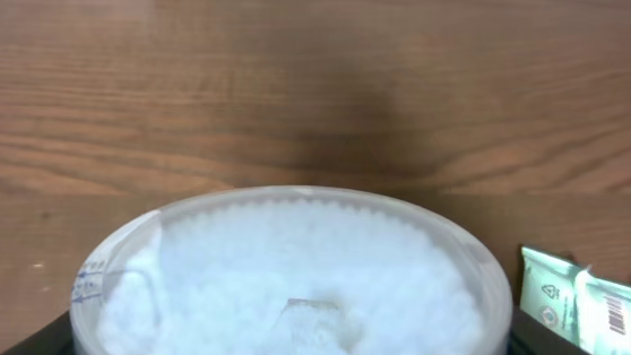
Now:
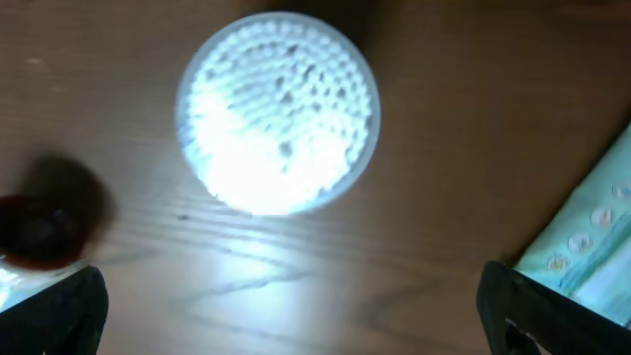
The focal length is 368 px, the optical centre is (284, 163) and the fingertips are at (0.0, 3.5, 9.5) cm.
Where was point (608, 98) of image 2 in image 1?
[502, 247]
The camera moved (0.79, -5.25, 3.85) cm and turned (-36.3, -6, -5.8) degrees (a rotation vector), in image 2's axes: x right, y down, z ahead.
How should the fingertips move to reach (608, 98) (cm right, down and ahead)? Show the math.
In image 1: (502, 247)
Lens distortion: small
With the camera's turn undone = (502, 247) rotated by (36.3, 6, 5.8) degrees = (571, 29)
Parallax in y = 29 − 98 = -69 px
Pixels from centre = 29 − 163 = -134 px
Depth = (focal length × move down − pixels from centre × move ahead) / parallax = (368 × (-5.25) − (-134) × 3.85) / (-69) = (-1932 − (-515.9)) / (-69) = -1416.1 / (-69) = 20.5 cm
Right of the camera ≈ 18.3 cm
Down from the camera ≈ -3.6 cm
From the fingertips = (right, down, depth) − fingertips = (18.3, -3.6, 20.5) − (0.0, 3.5, 9.5) = (18.3, -7.1, 11.0) cm
Is that point where the fingertips would close? no
